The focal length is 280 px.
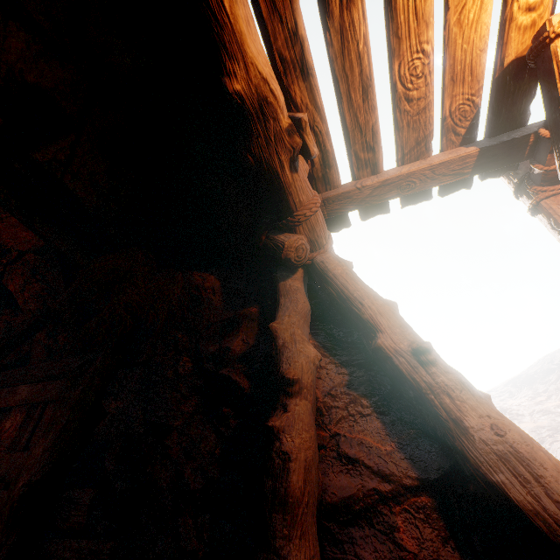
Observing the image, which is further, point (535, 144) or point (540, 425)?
point (540, 425)

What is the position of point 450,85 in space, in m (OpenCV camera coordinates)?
(1.46, -1.67, 2.40)

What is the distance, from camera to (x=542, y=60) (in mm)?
2016

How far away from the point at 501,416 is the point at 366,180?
2304 millimetres

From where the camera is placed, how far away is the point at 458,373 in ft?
5.90

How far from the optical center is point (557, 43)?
74.7 inches

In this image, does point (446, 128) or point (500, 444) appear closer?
point (500, 444)

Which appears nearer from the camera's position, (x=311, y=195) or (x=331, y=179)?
(x=311, y=195)

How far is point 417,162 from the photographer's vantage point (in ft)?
9.33

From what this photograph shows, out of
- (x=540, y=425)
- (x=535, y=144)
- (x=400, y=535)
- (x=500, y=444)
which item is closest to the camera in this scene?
(x=500, y=444)

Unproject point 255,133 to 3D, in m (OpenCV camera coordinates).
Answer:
(-0.19, -1.16, 2.21)

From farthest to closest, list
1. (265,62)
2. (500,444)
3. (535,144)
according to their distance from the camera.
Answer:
(535,144) → (265,62) → (500,444)

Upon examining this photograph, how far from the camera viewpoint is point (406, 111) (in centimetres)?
254

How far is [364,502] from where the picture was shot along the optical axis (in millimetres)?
1774

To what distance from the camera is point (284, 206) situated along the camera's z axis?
265 cm

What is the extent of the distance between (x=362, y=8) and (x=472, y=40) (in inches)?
36.1

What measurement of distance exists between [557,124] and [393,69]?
1276 mm

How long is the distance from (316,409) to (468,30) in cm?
317

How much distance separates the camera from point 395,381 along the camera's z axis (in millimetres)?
2045

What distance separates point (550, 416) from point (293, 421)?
74728mm

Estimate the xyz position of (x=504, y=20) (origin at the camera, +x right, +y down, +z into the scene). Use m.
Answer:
(1.70, -1.96, 2.12)

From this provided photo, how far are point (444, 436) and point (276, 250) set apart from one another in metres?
1.93

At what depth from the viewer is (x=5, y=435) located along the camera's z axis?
132 inches
